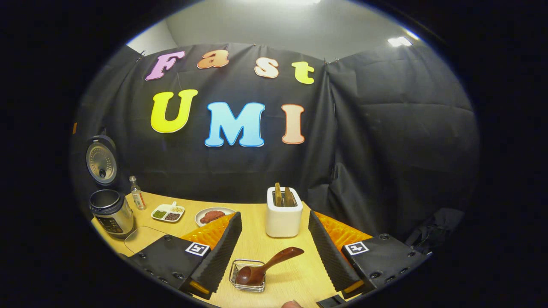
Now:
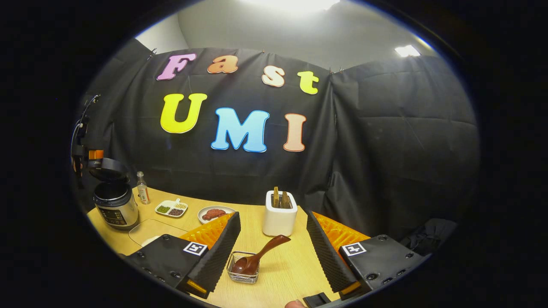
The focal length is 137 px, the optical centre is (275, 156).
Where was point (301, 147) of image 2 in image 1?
[301, 139]
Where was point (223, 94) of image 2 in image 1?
[215, 88]
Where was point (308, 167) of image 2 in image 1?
[309, 159]
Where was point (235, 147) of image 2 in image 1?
[231, 143]
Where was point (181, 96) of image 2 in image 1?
[171, 93]
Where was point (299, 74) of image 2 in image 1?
[293, 65]
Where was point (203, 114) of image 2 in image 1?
[195, 110]
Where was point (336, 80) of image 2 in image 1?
[332, 69]
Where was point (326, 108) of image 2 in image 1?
[324, 98]
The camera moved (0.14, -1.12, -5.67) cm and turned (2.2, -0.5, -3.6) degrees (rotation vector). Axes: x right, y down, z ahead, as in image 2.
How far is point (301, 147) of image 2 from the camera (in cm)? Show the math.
In image 1: (301, 139)
Lens distortion: small
Without the rotation = (301, 139) rotated by (-2.2, 0.5, 3.6) degrees = (303, 146)
Parallax in x = 303 − 301 = 2 px, too small to triangulate
Estimated depth ≈ 99.7 cm
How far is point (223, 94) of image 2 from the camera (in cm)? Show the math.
In image 1: (215, 88)
Lens distortion: too large to triangulate
Estimated depth ≈ 81.1 cm
